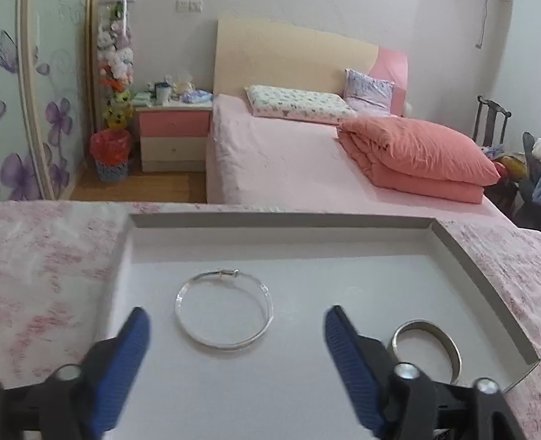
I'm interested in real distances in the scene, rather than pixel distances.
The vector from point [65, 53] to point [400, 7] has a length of 7.8 feet.
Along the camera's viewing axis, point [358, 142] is 4.5 feet out.
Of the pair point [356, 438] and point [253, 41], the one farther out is point [253, 41].
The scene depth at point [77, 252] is 0.8 feet.
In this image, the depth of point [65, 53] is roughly 4.1 feet.
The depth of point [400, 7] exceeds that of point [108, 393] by 5.7 feet.
